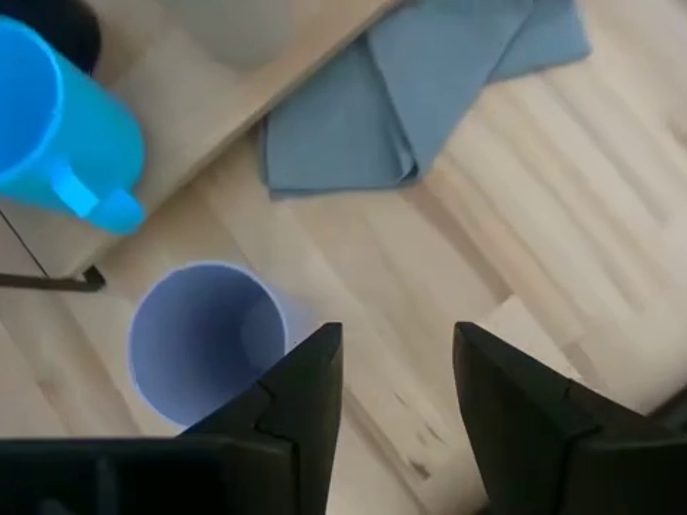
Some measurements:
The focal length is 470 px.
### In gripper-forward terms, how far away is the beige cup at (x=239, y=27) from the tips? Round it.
26 centimetres

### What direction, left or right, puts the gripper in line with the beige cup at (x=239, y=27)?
left

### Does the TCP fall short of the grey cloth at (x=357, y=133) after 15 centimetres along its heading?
yes

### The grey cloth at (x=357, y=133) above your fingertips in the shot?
yes

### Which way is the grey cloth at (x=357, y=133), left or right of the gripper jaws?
left

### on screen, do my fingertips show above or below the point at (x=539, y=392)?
above

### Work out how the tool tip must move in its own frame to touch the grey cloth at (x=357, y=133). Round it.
left by 1 centimetre, up by 2 centimetres, forward by 26 centimetres

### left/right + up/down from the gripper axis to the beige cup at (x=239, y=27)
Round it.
left by 10 centimetres, up by 9 centimetres

